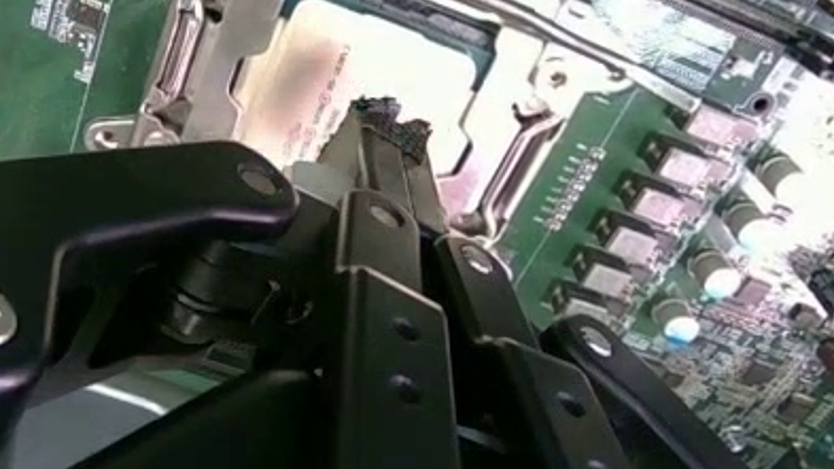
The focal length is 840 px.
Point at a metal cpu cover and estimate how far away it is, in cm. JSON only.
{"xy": [317, 5], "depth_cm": 16.0}
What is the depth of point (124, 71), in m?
0.177
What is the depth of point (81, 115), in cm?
18.3
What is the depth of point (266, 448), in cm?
8.0
